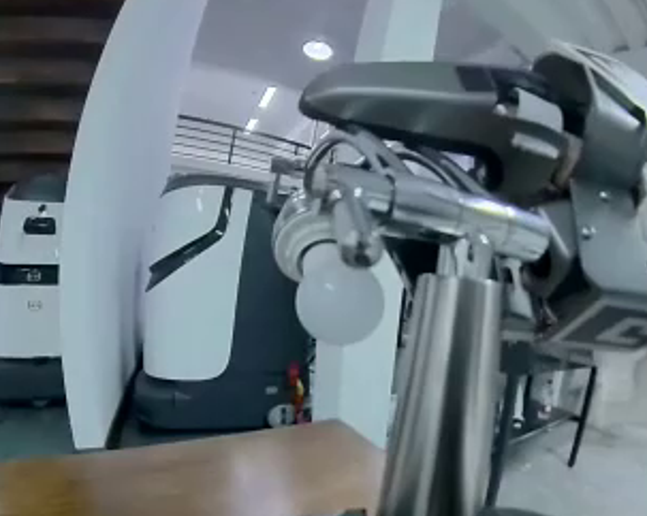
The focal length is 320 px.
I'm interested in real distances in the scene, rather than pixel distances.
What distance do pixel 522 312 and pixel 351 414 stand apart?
961 mm

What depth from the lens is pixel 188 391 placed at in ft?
3.80

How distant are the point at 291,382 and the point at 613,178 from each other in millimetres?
1324

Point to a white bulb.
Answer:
[338, 301]

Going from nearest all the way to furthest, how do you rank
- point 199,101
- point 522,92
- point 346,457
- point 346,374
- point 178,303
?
point 522,92
point 346,457
point 346,374
point 178,303
point 199,101

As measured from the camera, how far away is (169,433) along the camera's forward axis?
3.728 feet

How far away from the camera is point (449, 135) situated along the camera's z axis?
0.365 ft

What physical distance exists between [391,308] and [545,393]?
4.556 ft

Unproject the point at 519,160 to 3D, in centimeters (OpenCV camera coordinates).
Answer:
(7.4, -4.3, 11.4)

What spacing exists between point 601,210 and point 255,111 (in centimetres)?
685.8

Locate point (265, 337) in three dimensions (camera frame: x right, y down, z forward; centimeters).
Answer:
(-23.4, 30.6, 127.1)

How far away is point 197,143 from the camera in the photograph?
18.391 feet

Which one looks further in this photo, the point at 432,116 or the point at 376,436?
the point at 376,436

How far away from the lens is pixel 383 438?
987mm

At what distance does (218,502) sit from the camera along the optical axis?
259mm

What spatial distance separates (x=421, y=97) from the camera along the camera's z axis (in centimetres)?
10.4

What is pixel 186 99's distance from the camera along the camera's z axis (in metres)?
5.75

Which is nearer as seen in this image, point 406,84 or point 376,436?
point 406,84
